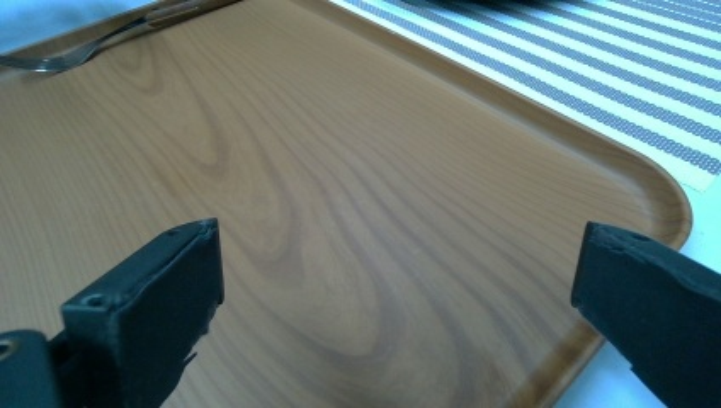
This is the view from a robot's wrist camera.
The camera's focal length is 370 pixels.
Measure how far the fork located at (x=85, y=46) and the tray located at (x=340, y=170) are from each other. 24.8 cm
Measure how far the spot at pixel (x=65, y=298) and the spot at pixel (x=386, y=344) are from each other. 13.3 cm
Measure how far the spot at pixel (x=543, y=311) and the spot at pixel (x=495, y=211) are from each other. 4.6 cm
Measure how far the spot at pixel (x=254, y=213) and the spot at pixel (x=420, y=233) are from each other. 7.6 cm
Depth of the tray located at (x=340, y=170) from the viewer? 18.3 cm
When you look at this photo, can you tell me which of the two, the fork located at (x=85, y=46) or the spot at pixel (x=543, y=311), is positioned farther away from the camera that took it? the fork located at (x=85, y=46)
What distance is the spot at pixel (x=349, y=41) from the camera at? 26.1 cm
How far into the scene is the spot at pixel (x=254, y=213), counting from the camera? 17.1 cm
